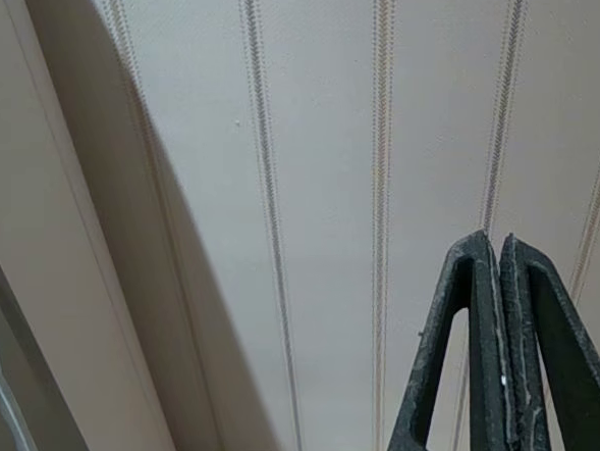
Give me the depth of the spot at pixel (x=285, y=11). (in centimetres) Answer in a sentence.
Measured from the camera, the spot at pixel (x=285, y=11) is 62.7 cm away.

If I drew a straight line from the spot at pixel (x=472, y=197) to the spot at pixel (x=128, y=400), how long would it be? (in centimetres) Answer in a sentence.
The distance from the spot at pixel (x=472, y=197) to the spot at pixel (x=128, y=400) is 49.5 cm.

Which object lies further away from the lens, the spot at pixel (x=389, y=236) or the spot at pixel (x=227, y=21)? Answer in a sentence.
Between the spot at pixel (x=227, y=21) and the spot at pixel (x=389, y=236), the one that lies farther from the camera is the spot at pixel (x=389, y=236).

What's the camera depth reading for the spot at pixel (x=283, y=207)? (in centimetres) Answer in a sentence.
Along the camera's viewing axis, the spot at pixel (x=283, y=207) is 76.7 cm out.

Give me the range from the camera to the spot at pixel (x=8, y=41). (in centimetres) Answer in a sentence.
Measured from the camera, the spot at pixel (x=8, y=41) is 62.7 cm away.

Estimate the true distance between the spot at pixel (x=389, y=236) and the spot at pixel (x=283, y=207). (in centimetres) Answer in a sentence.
The real-world distance between the spot at pixel (x=389, y=236) and the spot at pixel (x=283, y=207) is approximately 12.2 cm.

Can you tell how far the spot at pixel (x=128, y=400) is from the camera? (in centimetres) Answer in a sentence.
By my estimate, the spot at pixel (x=128, y=400) is 86.8 cm from the camera.

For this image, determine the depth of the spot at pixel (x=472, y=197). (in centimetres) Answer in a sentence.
The distance between the lens and the spot at pixel (x=472, y=197) is 69.3 cm.

